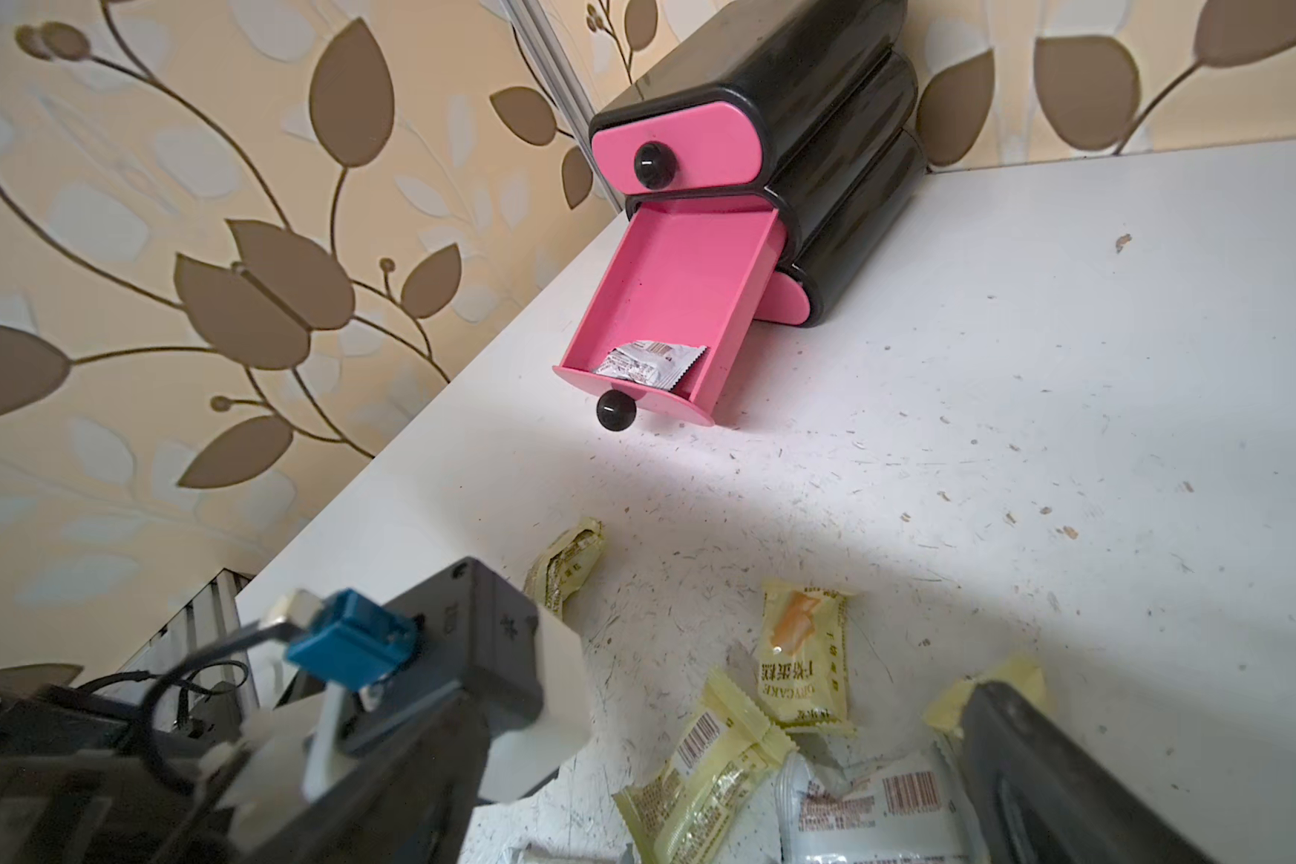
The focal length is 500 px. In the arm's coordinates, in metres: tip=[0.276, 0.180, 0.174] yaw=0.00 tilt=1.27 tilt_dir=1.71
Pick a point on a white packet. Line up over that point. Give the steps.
White packet: at (882, 836)
Going straight down, the gripper lands at: (868, 848)
Gap right in the image ~ 0.007 m
Gap up in the image ~ 0.003 m
Image right, in the arm's axes = (cos(yaw), sin(yaw)) = (cos(0.00), sin(0.00)) = (1.000, 0.000)
Image up, in the arm's axes = (-sin(yaw), cos(yaw)) = (0.000, 1.000)
Move = gap right * image right + gap up * image up = 0.007 * (1.000, 0.000) + 0.003 * (0.000, 1.000) = (0.007, 0.003) m
Target = tip + move = (0.276, 0.180) + (0.007, 0.003) = (0.283, 0.183) m
Distance to move = sqrt(0.007**2 + 0.003**2) = 0.008 m
Lined up to begin with (within 0.02 m)? 0.008 < 0.02, so yes
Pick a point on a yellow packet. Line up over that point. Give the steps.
Yellow packet: at (803, 678)
Going straight down, the gripper lands at: (868, 848)
Gap right in the image ~ -0.017 m
Gap up in the image ~ 0.061 m
Image right, in the arm's axes = (cos(yaw), sin(yaw)) = (cos(0.00), sin(0.00)) = (1.000, 0.000)
Image up, in the arm's axes = (-sin(yaw), cos(yaw)) = (0.000, 1.000)
Move = gap right * image right + gap up * image up = -0.017 * (1.000, 0.000) + 0.061 * (0.000, 1.000) = (-0.017, 0.061) m
Target = tip + move = (0.276, 0.180) + (-0.017, 0.061) = (0.259, 0.241) m
Distance to move = sqrt((-0.017)**2 + 0.061**2) = 0.063 m
Lined up to begin with (within 0.02 m)? 0.063 >= 0.02, so no
